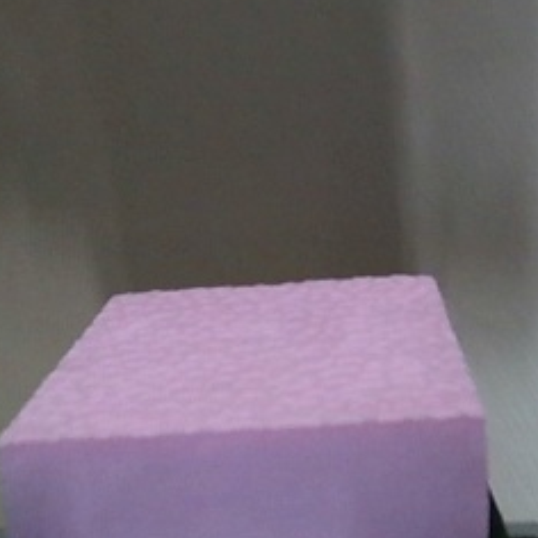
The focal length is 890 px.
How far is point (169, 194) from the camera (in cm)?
18.9
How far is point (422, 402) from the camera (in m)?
0.11
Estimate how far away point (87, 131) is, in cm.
18.9
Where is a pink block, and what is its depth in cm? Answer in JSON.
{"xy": [242, 475], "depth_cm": 10.2}
